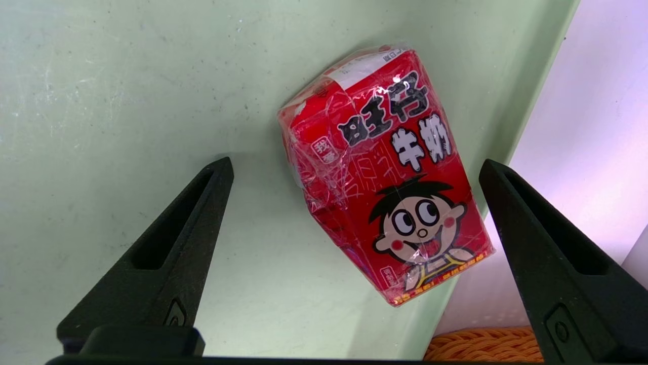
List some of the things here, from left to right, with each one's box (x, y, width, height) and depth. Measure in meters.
1. red milk carton: [278, 46, 216, 260]; 0.109 m
2. orange rope: [424, 326, 119, 36]; 0.205 m

